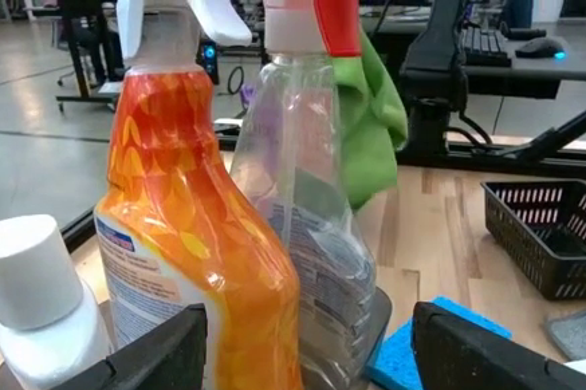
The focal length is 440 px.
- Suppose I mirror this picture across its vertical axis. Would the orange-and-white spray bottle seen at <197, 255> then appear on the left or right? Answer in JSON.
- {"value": "right"}
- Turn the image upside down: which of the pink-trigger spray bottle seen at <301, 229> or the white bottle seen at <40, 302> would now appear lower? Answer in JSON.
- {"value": "the pink-trigger spray bottle"}
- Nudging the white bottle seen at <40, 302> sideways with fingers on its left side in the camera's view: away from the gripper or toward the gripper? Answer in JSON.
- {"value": "toward the gripper"}
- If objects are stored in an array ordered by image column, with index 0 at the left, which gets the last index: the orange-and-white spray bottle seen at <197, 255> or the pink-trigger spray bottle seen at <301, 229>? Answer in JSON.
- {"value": "the pink-trigger spray bottle"}
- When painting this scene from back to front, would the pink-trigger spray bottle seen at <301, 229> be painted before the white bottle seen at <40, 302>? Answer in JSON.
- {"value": "yes"}
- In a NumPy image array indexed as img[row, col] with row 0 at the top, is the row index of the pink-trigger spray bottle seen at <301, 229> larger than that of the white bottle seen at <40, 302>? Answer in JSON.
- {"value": "no"}
